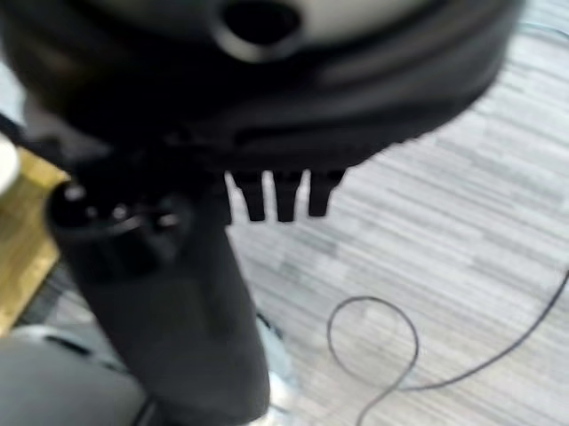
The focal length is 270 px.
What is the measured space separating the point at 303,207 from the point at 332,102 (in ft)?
1.827

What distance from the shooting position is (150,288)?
0.064 meters

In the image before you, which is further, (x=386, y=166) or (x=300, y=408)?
(x=386, y=166)

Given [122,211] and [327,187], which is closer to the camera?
[122,211]

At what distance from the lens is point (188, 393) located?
8.9 cm

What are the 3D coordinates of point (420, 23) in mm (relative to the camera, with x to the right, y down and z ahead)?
(21, -30, 40)

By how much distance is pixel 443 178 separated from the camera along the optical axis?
599 millimetres

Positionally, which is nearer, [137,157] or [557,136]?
[137,157]

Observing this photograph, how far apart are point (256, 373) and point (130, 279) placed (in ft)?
0.215

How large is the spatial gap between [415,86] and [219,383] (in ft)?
0.332

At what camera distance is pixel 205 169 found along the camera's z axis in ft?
0.216

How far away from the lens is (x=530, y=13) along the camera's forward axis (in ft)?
2.328

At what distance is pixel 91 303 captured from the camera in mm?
67

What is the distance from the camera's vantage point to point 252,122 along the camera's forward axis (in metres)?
0.049

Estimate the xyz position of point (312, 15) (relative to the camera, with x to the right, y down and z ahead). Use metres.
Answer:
(0.004, -0.030, 0.039)

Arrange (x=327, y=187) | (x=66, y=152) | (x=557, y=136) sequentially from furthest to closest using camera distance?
1. (x=557, y=136)
2. (x=327, y=187)
3. (x=66, y=152)

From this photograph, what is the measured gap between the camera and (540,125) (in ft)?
2.026

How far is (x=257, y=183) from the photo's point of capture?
3.79 inches

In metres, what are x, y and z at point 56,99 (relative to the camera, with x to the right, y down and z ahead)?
(-0.039, -0.021, 0.046)

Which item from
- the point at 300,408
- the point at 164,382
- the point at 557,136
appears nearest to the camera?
the point at 164,382

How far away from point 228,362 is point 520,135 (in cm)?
81.0

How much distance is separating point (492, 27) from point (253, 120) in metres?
0.042

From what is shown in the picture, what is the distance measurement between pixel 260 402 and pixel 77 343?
8.0 cm
